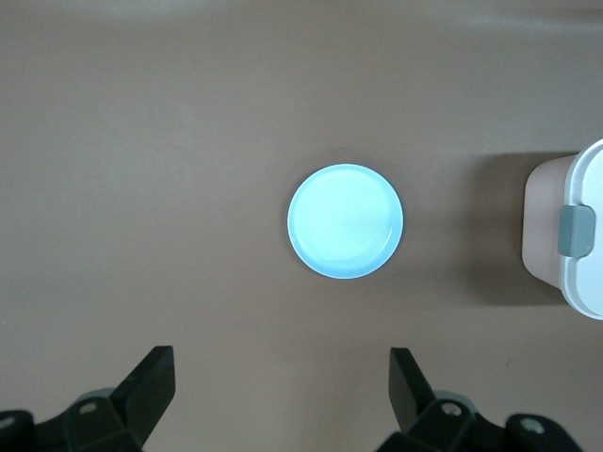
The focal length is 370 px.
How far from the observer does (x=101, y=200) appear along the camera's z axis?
1.987 ft

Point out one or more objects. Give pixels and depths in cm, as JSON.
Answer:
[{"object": "white box", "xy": [586, 273], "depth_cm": 45.7}, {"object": "blue plate", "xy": [345, 221], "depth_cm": 60.1}]

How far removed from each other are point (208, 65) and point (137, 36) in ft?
0.401

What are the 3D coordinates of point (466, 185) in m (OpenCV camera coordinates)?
(0.267, -0.073, 0.599)

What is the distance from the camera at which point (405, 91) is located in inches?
22.93

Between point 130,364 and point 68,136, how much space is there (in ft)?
1.322

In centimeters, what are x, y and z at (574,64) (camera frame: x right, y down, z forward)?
(42.8, -26.3, 57.5)

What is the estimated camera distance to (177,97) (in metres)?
0.586

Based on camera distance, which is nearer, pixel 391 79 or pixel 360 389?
pixel 391 79

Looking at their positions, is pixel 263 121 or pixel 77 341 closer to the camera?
pixel 263 121

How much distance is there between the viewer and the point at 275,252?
0.614 metres

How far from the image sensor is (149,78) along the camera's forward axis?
58.3 centimetres

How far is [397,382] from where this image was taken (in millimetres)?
141

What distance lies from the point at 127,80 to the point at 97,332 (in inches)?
16.94

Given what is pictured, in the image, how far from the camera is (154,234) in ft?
2.007

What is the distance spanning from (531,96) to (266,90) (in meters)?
0.427

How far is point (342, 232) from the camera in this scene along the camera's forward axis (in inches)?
23.74
